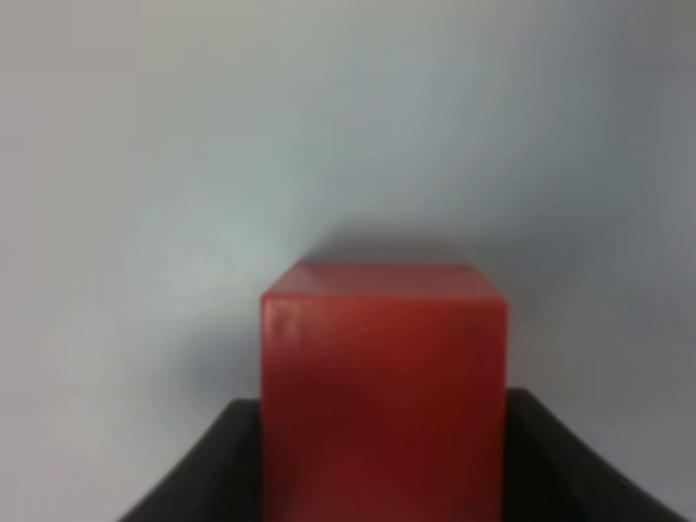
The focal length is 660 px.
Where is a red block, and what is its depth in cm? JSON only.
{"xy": [383, 358], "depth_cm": 10.6}
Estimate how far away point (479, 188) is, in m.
0.139
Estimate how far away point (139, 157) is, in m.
0.139
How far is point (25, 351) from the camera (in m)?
0.144
